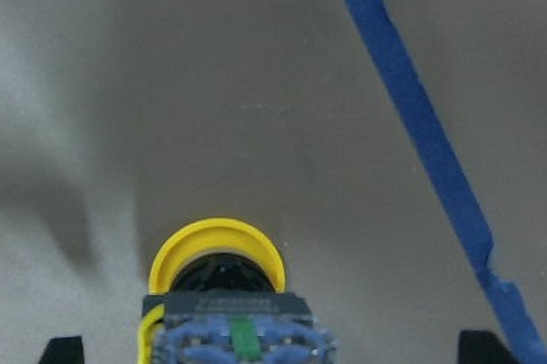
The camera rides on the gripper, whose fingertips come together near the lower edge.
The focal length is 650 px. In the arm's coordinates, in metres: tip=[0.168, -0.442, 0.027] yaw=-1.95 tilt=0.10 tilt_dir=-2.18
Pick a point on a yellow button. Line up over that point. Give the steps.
Yellow button: pixel (215, 257)
Where the gripper would land: (266, 352)
Error right in the picture ≈ -0.010 m
Error up in the picture ≈ 0.020 m
Picture right, in the arm's axes = (cos(yaw), sin(yaw)) = (cos(-1.95), sin(-1.95)) = (-0.370, -0.929)
Picture up, in the arm's axes = (-sin(yaw), cos(yaw)) = (0.929, -0.370)
Move = error right × picture right + error up × picture up = -0.010 × (-0.370, -0.929) + 0.020 × (0.929, -0.370) = (0.022, 0.002) m
Goal = tip + move = (0.168, -0.442) + (0.022, 0.002) = (0.190, -0.440) m
Distance to move = √(0.022² + 0.002²) = 0.022 m
Lined up before the move (within 0.02 m)? 0.022 ≥ 0.02, so no
